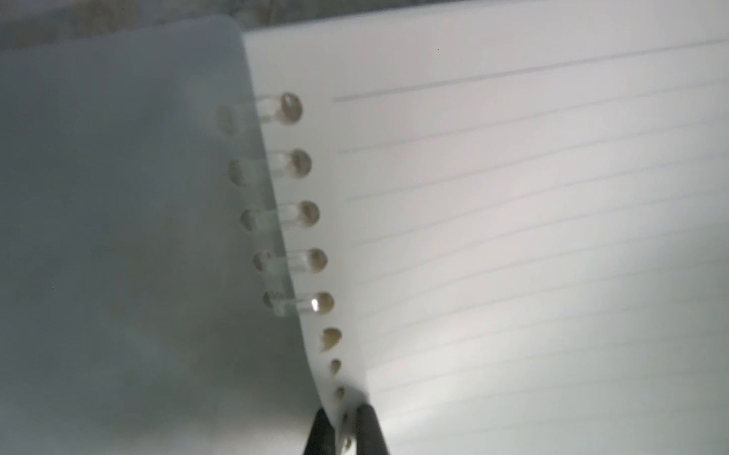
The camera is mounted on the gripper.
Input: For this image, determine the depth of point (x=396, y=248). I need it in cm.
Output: That's 8.3 centimeters.
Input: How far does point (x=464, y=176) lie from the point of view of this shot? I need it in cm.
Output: 7.9 centimeters, roughly.
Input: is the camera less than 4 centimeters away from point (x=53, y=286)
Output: No
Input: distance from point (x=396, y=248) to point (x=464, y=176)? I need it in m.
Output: They're about 0.022 meters apart.
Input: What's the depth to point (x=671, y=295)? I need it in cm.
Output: About 10.2 centimeters.
